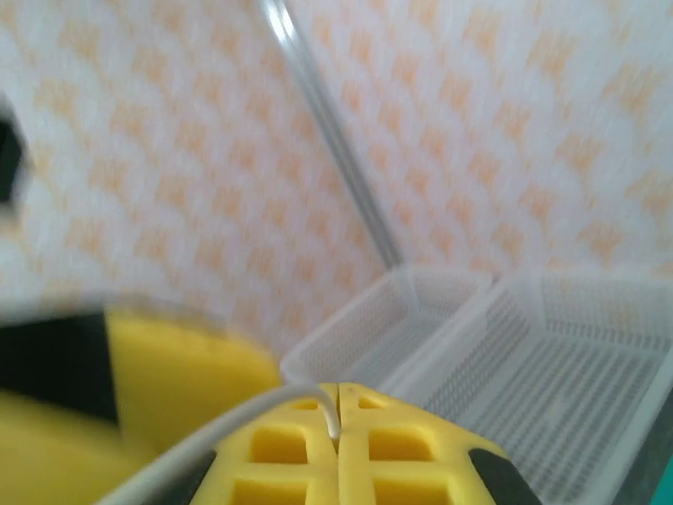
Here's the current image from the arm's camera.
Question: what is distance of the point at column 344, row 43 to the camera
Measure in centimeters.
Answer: approximately 69.7 centimeters

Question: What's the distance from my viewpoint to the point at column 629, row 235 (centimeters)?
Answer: approximately 51.7 centimeters

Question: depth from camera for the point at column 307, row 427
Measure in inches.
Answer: approximately 2.8 inches

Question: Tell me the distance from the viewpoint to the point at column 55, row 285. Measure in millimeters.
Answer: approximately 581 millimeters

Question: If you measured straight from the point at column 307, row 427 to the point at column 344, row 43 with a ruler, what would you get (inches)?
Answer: approximately 28.8 inches

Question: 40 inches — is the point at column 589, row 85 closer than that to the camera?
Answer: yep

